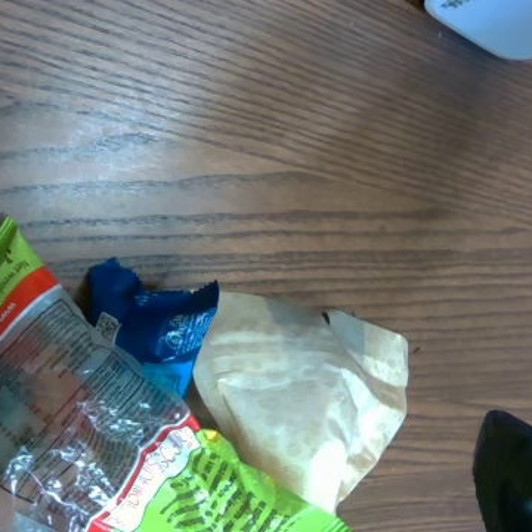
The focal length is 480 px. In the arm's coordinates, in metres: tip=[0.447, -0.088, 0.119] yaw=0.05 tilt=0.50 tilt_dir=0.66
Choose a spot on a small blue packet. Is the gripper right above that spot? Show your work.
Small blue packet: pixel (155, 319)
Spot straight below the gripper: (105, 311)
Gap right in the image ≈ 0.016 m
Gap up in the image ≈ -0.002 m
Image right, in the arm's axes = (cos(yaw), sin(yaw)) = (cos(0.05), sin(0.05)) = (0.999, 0.050)
Image up, in the arm's axes = (-sin(yaw), cos(yaw)) = (-0.050, 0.999)
Move = gap right × image right + gap up × image up = 0.016 × (0.999, 0.050) + (-0.002) × (-0.050, 0.999) = (0.016, -0.001) m
New position = tip + move = (0.447, -0.088) + (0.016, -0.001) = (0.463, -0.089) m
Length of the move = √(0.016² + (-0.001)²) = 0.016 m
Lined up (within 0.02 m)? 0.016 < 0.02, so yes
